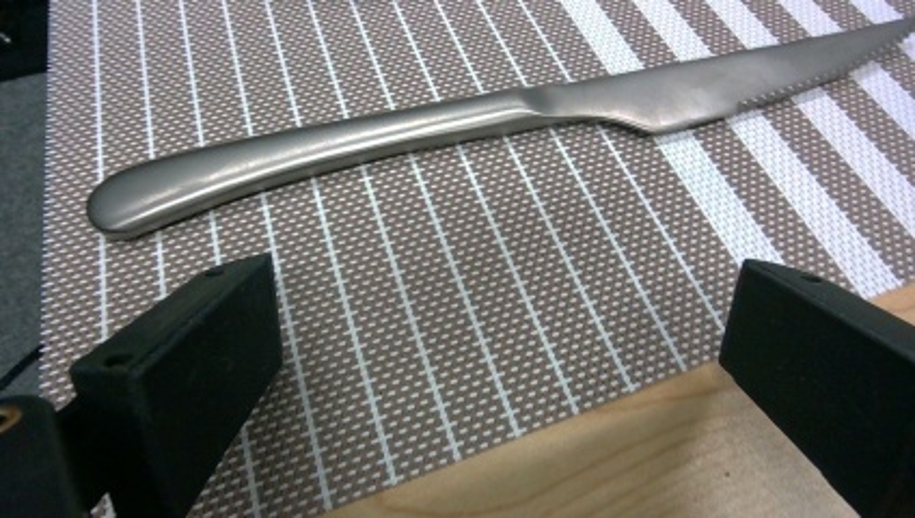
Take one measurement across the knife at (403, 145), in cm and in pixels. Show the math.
Physical size ≈ 21.7 cm
Endpoints: (89, 207), (881, 51)
Size in pixels = sqrt((881 - 89)^2 + (207 - 51)^2) = 807 px
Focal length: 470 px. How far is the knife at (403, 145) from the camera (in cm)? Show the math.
Distance = focal length * physical size / size in pixels = 470 * 21.7 / 807 = 12.6 cm
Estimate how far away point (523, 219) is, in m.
0.114
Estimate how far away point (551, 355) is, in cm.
10.0
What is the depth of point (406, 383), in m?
0.097
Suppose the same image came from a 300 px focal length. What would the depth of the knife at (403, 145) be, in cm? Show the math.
Distance = focal length * physical size / size in pixels = 300 * 21.7 / 807 = 8.1 cm
